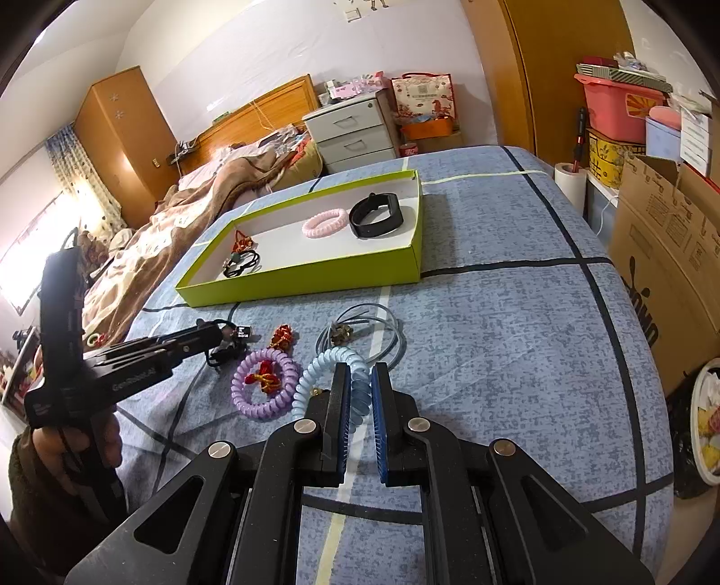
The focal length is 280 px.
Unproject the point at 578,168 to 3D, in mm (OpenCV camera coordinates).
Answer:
(803, -490, 679)

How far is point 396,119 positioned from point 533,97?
860 millimetres

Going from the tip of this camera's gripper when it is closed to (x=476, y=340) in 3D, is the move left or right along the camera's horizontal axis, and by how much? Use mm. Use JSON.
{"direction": "right", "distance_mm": 68}

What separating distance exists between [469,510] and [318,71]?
6.505 feet

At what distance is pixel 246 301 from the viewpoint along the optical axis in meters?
0.26

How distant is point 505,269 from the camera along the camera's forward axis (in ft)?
0.58

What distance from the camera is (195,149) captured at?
176.9cm

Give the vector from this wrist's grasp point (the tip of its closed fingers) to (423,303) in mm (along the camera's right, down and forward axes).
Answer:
(43, -35, 54)

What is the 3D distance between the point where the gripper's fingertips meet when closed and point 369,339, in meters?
0.05

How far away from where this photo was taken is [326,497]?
0.376 ft

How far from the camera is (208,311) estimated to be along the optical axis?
10.79 inches

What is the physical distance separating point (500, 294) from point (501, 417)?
0.271 ft

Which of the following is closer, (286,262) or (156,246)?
(286,262)

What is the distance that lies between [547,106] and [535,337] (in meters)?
0.99

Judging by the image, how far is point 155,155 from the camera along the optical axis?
1639mm

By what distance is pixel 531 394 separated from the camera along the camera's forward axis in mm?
116

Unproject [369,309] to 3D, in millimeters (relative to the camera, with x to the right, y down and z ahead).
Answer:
(8, 5, 198)

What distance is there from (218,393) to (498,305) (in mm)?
210

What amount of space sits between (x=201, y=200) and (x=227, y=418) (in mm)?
1372

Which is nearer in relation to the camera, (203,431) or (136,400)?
(203,431)

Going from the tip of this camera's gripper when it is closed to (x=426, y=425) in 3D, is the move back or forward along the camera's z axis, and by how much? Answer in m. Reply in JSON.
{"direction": "back", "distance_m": 0.057}

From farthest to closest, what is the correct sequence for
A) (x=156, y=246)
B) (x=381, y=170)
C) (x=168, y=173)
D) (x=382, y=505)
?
(x=168, y=173)
(x=156, y=246)
(x=381, y=170)
(x=382, y=505)

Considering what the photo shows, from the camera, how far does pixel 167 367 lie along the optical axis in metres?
0.14

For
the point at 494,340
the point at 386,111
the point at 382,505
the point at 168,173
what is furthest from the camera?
the point at 168,173

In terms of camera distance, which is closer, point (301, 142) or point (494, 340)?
point (494, 340)

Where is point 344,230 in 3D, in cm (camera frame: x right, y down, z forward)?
(-1.4, -7.6, 28.4)

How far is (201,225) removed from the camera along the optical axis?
2.576 ft
